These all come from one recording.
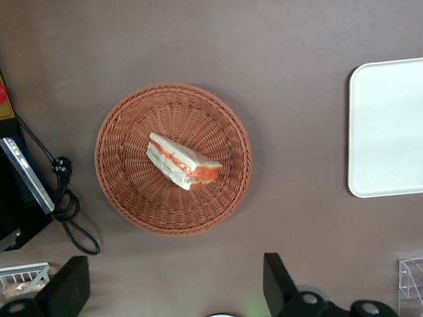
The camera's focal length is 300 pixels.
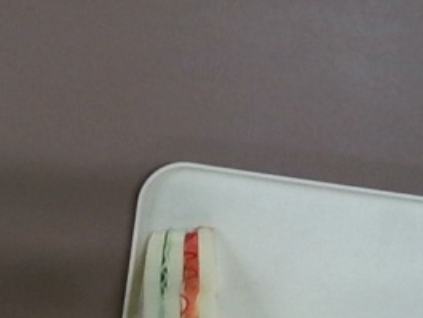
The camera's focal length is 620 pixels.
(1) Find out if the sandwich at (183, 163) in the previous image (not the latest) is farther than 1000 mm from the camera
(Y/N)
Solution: N
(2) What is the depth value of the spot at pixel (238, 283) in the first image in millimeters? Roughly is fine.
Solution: 688
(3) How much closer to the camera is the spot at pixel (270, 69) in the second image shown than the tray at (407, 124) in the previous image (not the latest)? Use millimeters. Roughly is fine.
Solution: 119
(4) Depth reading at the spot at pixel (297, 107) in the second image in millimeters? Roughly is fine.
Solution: 459
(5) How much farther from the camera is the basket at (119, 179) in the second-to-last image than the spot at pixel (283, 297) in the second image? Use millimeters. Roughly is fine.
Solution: 125
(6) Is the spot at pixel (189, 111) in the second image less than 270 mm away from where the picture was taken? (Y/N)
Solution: N
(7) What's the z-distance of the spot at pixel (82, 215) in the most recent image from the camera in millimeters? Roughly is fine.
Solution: 465
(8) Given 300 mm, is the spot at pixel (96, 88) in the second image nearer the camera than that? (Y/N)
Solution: N
